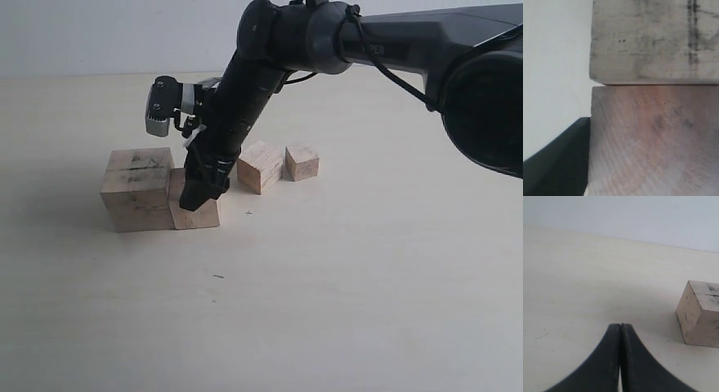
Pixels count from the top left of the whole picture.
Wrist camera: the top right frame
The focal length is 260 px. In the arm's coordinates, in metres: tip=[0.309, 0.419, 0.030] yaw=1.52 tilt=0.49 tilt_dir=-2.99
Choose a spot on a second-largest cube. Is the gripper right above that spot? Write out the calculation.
Second-largest cube: pixel (660, 144)
Going straight down, the gripper lands at: (664, 123)
Error right in the image ≈ 0.003 m
Error up in the image ≈ -0.001 m
Image right, in the arm's axes = (cos(yaw), sin(yaw)) = (cos(1.52), sin(1.52)) = (0.051, 0.999)
Image up, in the arm's axes = (-sin(yaw), cos(yaw)) = (-0.999, 0.051)
Move = error right × image right + error up × image up = 0.003 × (0.051, 0.999) + (-0.001) × (-0.999, 0.051) = (0.001, 0.003) m
Target = tip + move = (0.309, 0.419) + (0.001, 0.003) = (0.310, 0.422) m
Distance to move = √(0.001² + 0.003²) = 0.003 m
Lined up (within 0.02 m)? 0.003 < 0.02, so yes
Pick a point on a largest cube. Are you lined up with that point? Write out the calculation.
Largest cube: pixel (694, 12)
Going straight down, the gripper lands at: (664, 123)
Error right in the image ≈ 0.016 m
Error up in the image ≈ 0.049 m
Image right, in the arm's axes = (cos(yaw), sin(yaw)) = (cos(1.52), sin(1.52)) = (0.051, 0.999)
Image up, in the arm's axes = (-sin(yaw), cos(yaw)) = (-0.999, 0.051)
Move = error right × image right + error up × image up = 0.016 × (0.051, 0.999) + 0.049 × (-0.999, 0.051) = (-0.048, 0.018) m
Target = tip + move = (0.309, 0.419) + (-0.048, 0.018) = (0.261, 0.437) m
Distance to move = √((-0.048)² + 0.018²) = 0.051 m
Lined up (within 0.02 m)? 0.051 ≥ 0.02, so no
